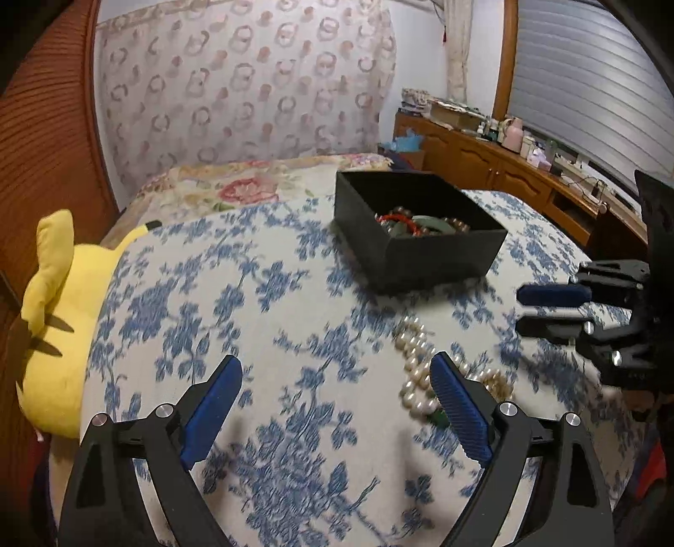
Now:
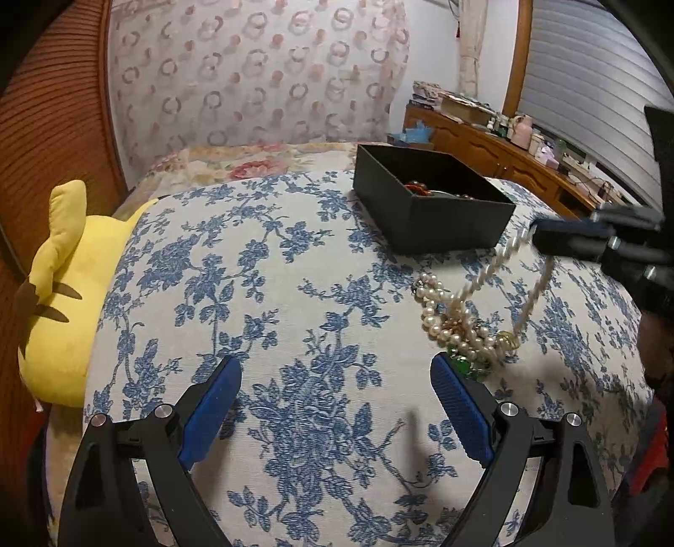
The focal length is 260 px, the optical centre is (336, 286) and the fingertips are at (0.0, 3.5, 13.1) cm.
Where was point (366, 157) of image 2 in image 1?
[345, 188]
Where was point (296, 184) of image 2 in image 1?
[275, 215]
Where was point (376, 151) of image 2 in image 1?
[356, 178]
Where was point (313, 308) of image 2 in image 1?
[288, 363]
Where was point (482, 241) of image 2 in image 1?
[471, 270]
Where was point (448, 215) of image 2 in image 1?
[431, 251]
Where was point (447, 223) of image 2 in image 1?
[431, 259]
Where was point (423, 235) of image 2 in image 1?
[404, 274]
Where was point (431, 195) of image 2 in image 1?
[413, 227]
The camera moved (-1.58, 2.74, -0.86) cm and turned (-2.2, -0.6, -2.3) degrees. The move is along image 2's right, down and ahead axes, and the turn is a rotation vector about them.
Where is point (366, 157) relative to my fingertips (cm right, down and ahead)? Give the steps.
Match in image 1: (345, 188)
Lens distortion: too large to triangulate
Depth by eye ≈ 23.3 cm
Right of the camera ≈ 2.9 cm
Down from the camera ≈ -12.7 cm
Offset = (right, down, depth) − fingertips = (2.9, -12.7, 23.3) − (0.0, 3.5, 13.1) = (2.9, -16.2, 10.2) cm
If I closed now, would that point be between the fingertips? no
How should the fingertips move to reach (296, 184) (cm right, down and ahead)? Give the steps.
Match in image 1: (275, 215)
Lens distortion: too large to triangulate
Depth by eye ≈ 29.1 cm
Right of the camera ≈ -4.8 cm
Down from the camera ≈ -12.3 cm
Offset = (right, down, depth) − fingertips = (-4.8, -12.3, 29.1) − (0.0, 3.5, 13.1) = (-4.8, -15.8, 16.0) cm
If I closed now, would that point be between the fingertips? no
